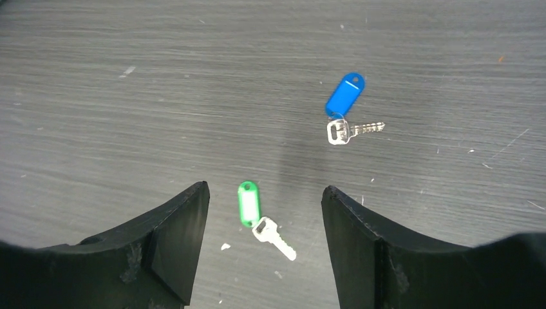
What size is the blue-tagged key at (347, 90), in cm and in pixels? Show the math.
Physical span ≈ 4.9 cm
Opposite edges: (330, 116), (359, 74)
Span in the image = sqrt((359 - 330)^2 + (116 - 74)^2) = 51 px
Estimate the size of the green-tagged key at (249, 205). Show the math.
Physical span ≈ 4.9 cm
Opposite edges: (247, 181), (251, 227)
Span in the image = sqrt((251 - 247)^2 + (227 - 181)^2) = 46 px
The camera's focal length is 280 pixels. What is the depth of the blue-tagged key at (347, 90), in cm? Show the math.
Depth = focal length * physical span / span in the image = 280 * 4.9 / 51 = 26.9 cm
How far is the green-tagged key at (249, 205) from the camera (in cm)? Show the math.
Depth = focal length * physical span / span in the image = 280 * 4.9 / 46 = 29.8 cm
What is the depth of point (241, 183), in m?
0.298
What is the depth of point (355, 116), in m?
0.269
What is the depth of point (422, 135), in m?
0.254
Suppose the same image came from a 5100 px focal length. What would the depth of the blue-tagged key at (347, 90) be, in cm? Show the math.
Depth = focal length * physical span / span in the image = 5100 * 4.9 / 51 = 490.0 cm
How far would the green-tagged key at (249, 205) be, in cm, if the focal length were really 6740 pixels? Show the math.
Depth = focal length * physical span / span in the image = 6740 * 4.9 / 46 = 718.0 cm
